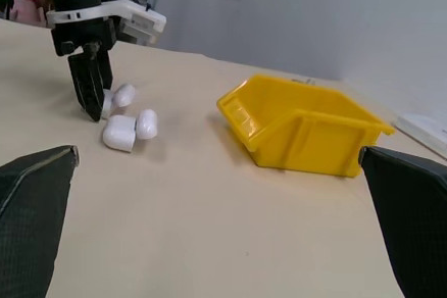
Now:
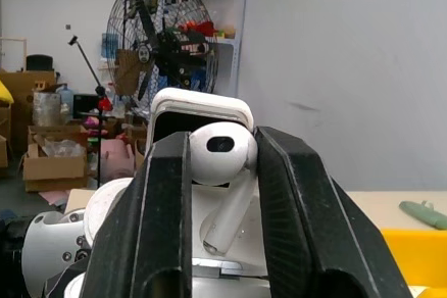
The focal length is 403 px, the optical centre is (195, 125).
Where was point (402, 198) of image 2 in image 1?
[293, 77]
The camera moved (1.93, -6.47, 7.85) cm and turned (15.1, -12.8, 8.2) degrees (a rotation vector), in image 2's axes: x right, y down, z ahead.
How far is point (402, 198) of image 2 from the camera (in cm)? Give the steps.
In image 1: (293, 77)
Lens distortion: small
Corrected for the turn = (293, 77) rotated by (-15.1, 12.8, -8.2) degrees = (395, 163)
Disparity in y = 163 - 198 = -35 px
Pixels from centre = 163 - 125 = 38 px
Depth = (focal length * move down - pixels from centre * move ahead) / disparity = (403 * (-6.47) - 38 * 7.85) / (-35) = (-2607.41 - 298.3) / (-35) = -2905.71 / (-35) = 83.0 cm
